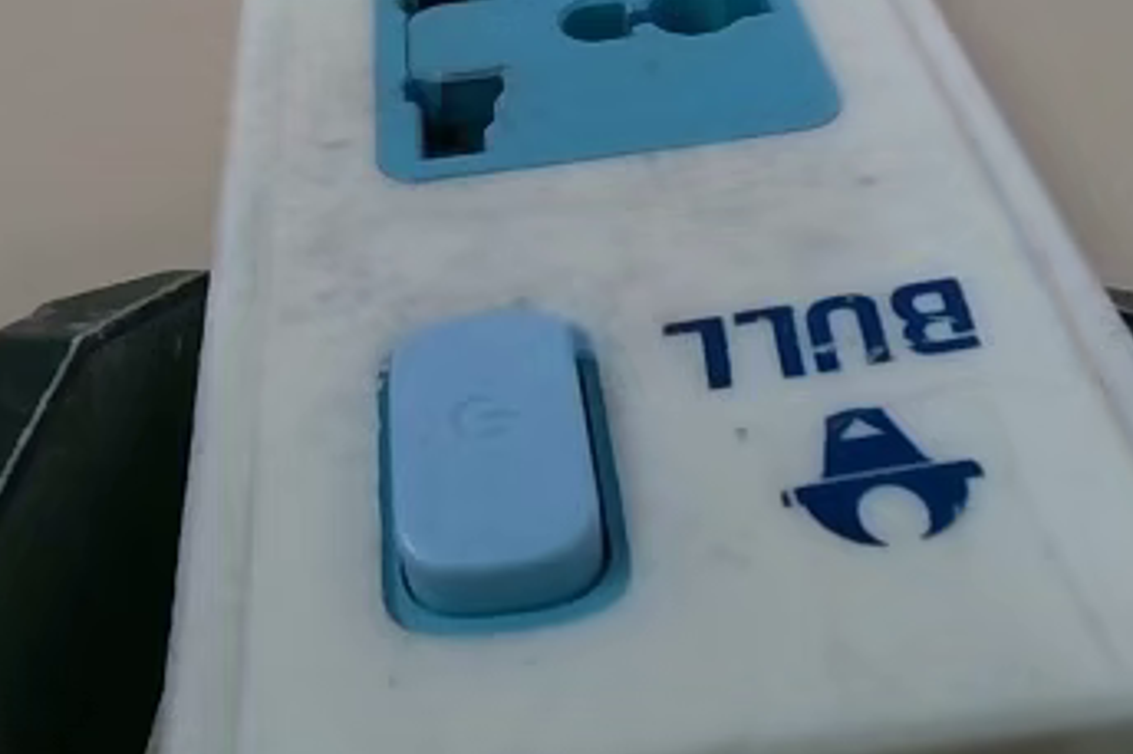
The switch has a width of 1.0 centimetres.
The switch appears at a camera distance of 6.6 centimetres.
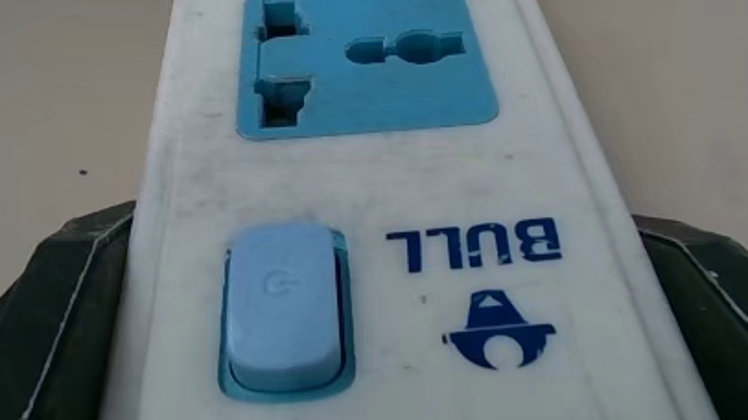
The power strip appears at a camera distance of 6.7 centimetres.
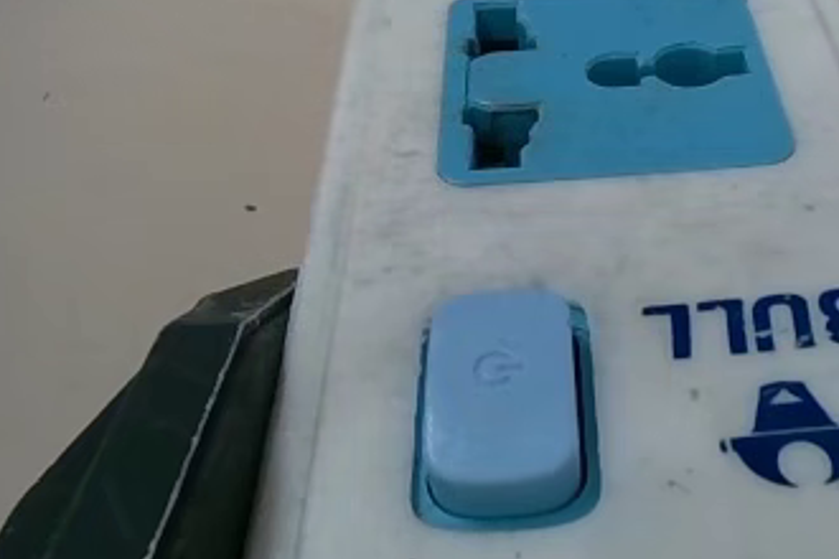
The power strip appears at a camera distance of 6.9 centimetres.
